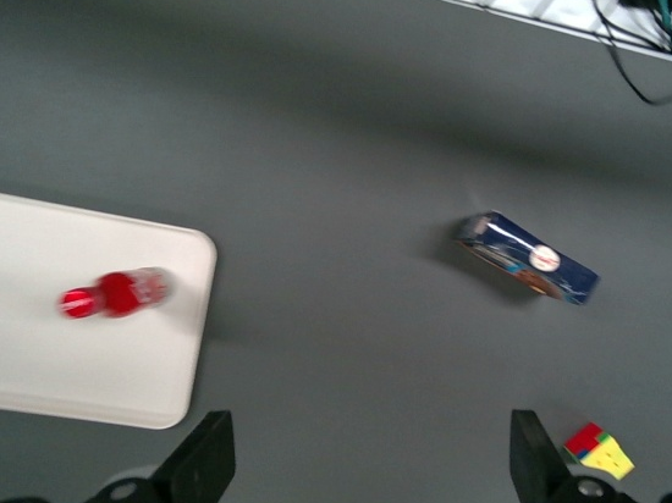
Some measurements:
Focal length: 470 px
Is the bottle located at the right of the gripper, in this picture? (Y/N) N.
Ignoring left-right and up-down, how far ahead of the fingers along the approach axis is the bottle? Around 0.335 m to go.
